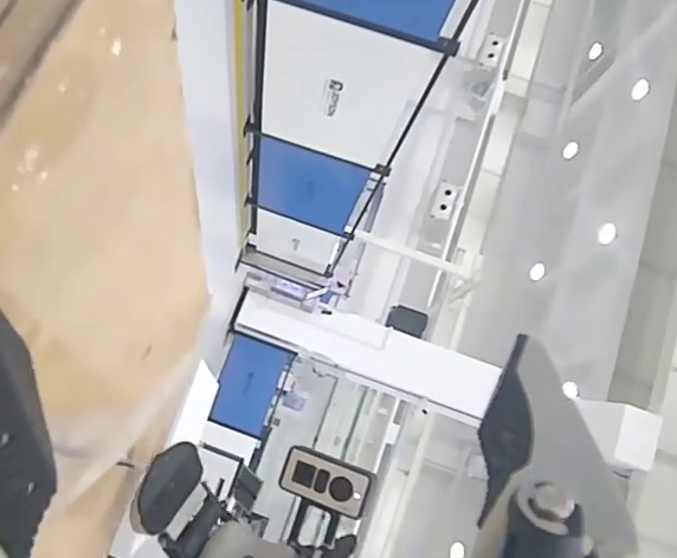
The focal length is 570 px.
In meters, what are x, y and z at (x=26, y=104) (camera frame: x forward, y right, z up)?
(0.094, -0.055, 0.032)

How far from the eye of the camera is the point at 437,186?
7218 mm

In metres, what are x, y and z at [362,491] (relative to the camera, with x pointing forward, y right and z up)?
(0.406, 0.018, -0.152)

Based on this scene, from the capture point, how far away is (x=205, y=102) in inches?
119.00

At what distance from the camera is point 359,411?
721.9 cm

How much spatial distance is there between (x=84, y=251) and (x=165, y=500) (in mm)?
225

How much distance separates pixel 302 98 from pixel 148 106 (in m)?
3.777

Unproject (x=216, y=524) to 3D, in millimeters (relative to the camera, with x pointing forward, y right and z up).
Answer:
(343, -75, -156)

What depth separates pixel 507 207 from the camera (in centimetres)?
733.7

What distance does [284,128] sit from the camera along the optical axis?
13.472ft

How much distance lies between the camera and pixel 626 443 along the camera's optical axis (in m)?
5.122

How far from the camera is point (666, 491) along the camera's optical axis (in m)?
5.083

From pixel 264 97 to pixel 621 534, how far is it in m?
3.987

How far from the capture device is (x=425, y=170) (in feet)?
23.700

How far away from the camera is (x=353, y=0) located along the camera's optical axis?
2917 mm

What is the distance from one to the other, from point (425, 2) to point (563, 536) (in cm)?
306.2

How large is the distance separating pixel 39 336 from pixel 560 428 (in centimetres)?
11.7

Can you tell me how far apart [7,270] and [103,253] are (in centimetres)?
4.6
